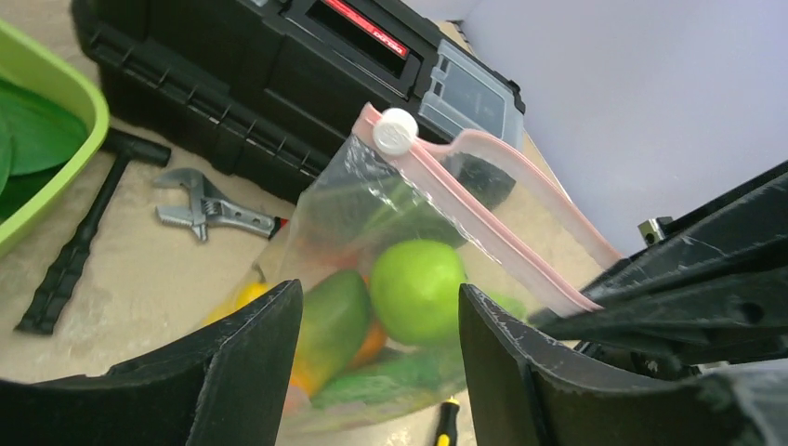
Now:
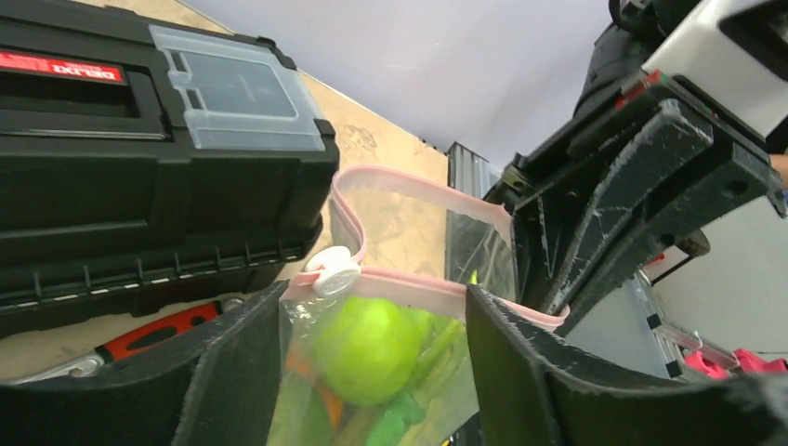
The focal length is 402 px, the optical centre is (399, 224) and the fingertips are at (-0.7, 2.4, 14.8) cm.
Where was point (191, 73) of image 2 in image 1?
[447, 75]
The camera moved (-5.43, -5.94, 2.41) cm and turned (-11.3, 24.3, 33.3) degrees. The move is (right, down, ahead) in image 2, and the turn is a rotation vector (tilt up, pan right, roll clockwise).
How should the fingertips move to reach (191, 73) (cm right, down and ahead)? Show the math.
Match in image 1: (447, 75)
Lens distortion: small
Without the rotation = (447, 75) rotated by (11.3, -24.3, -33.3) degrees = (140, 13)
Disparity in y = 13 - 73 = -60 px
Pixels from centre = 13 - 224 = -211 px
Depth = (focal length × move down - pixels from centre × move ahead) / disparity = (402 × (-5.94) - (-211) × 2.41) / (-60) = (-2387.88 - (-508.51)) / (-60) = -1879.37 / (-60) = 31.3 cm
Right of the camera ≈ -16.3 cm
Down from the camera ≈ -11.9 cm
From the fingertips = (right, down, depth) - fingertips = (-16.3, -11.9, 31.3) - (-0.7, 2.4, 14.8) = (-15.6, -14.3, 16.5) cm
Between the fingers? no
